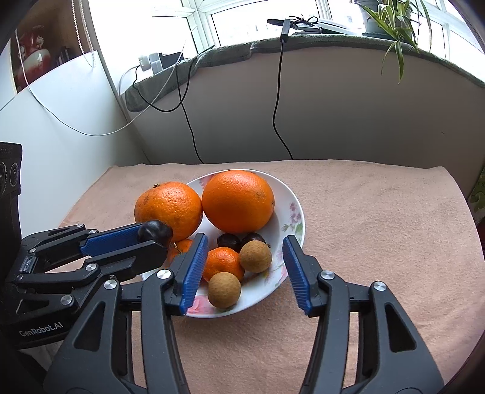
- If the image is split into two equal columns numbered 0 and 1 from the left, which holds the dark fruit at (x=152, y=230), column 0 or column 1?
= column 0
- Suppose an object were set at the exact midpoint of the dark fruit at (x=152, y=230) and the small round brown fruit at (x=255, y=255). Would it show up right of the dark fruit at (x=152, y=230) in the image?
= yes
